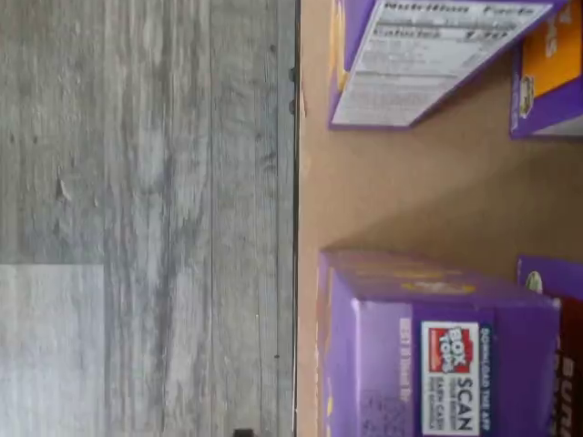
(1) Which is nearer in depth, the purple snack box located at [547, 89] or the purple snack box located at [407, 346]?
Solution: purple snack box located at [407, 346]
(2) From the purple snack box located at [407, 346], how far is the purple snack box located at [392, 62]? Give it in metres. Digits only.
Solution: 0.098
